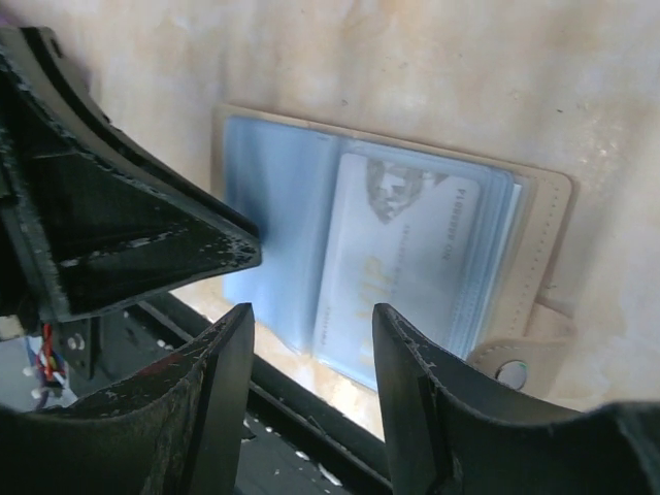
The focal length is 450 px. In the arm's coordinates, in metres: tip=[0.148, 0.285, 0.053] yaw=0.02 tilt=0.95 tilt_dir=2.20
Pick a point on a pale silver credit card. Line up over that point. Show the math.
Pale silver credit card: at (405, 208)
Going straight down, the gripper lands at: (371, 292)
Gap right in the image ≈ 0.015 m
Gap up in the image ≈ 0.034 m
Image right, in the arm's axes = (cos(yaw), sin(yaw)) = (cos(0.02), sin(0.02)) = (1.000, 0.020)
Image up, in the arm's axes = (-sin(yaw), cos(yaw)) = (-0.020, 1.000)
Move = gap right × image right + gap up × image up = 0.015 × (1.000, 0.020) + 0.034 × (-0.020, 1.000) = (0.014, 0.034) m
Goal = tip + move = (0.148, 0.285) + (0.014, 0.034) = (0.162, 0.319) m
Length of the move = √(0.014² + 0.034²) = 0.037 m
Already lined up (within 0.02 m)? 0.037 ≥ 0.02, so no
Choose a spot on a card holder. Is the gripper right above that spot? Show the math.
Card holder: at (277, 154)
Going straight down, the gripper lands at: (371, 292)
Gap right in the image ≈ -0.049 m
Gap up in the image ≈ 0.056 m
Image right, in the arm's axes = (cos(yaw), sin(yaw)) = (cos(0.02), sin(0.02)) = (1.000, 0.020)
Image up, in the arm's axes = (-sin(yaw), cos(yaw)) = (-0.020, 1.000)
Move = gap right × image right + gap up × image up = -0.049 × (1.000, 0.020) + 0.056 × (-0.020, 1.000) = (-0.050, 0.055) m
Goal = tip + move = (0.148, 0.285) + (-0.050, 0.055) = (0.098, 0.340) m
Length of the move = √((-0.050)² + 0.055²) = 0.074 m
Lined up (within 0.02 m)? 0.074 ≥ 0.02, so no
